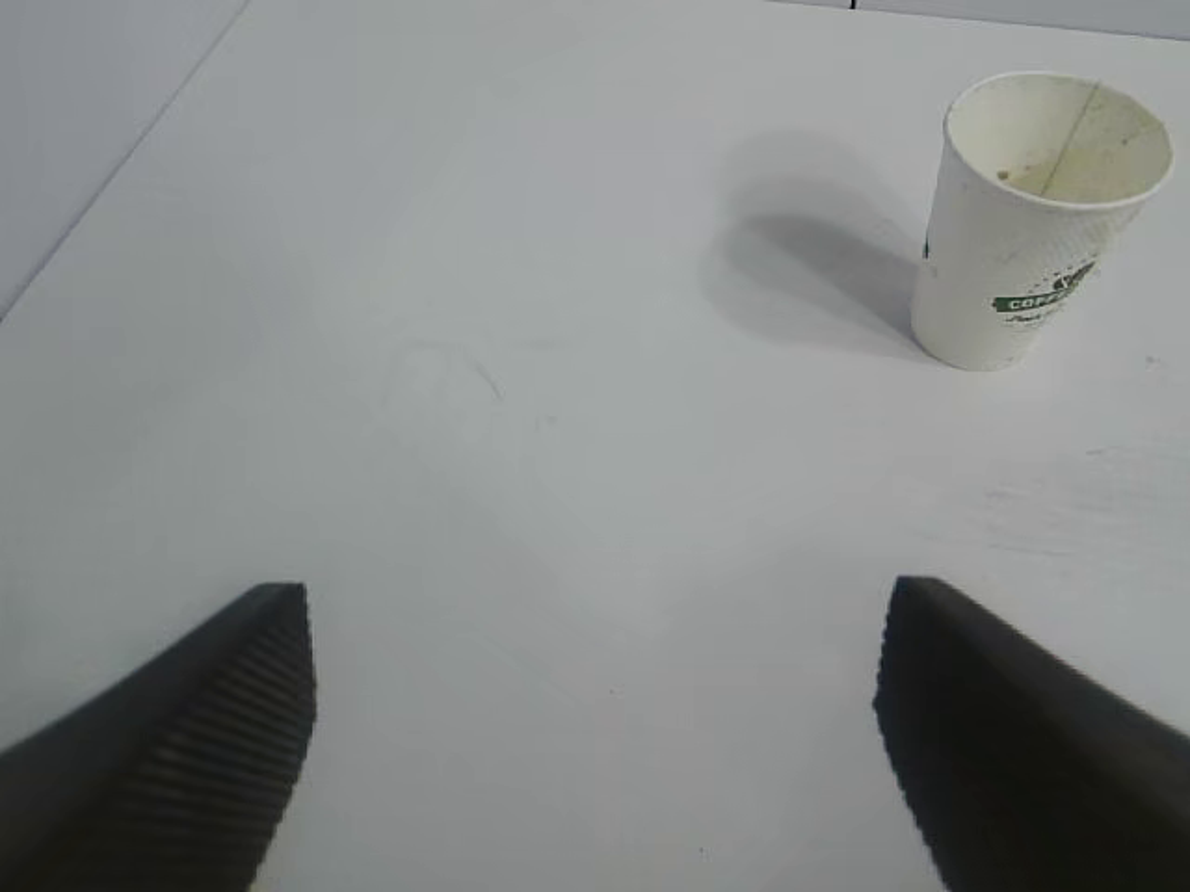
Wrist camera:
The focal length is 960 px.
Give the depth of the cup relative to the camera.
That's 37.9 cm.
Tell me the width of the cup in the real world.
8.2 cm, roughly.
